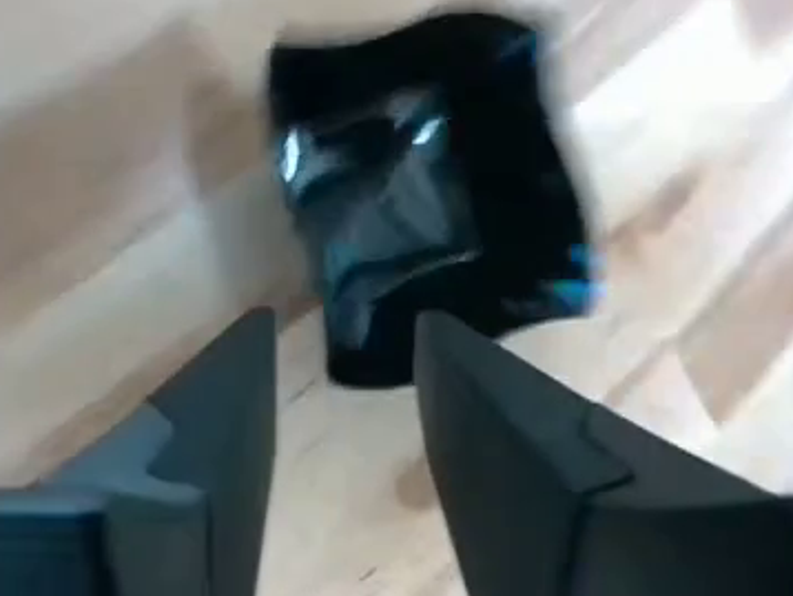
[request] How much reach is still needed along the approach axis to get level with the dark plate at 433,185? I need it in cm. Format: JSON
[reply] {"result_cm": 7.0}
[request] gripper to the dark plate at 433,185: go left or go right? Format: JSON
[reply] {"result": "right"}
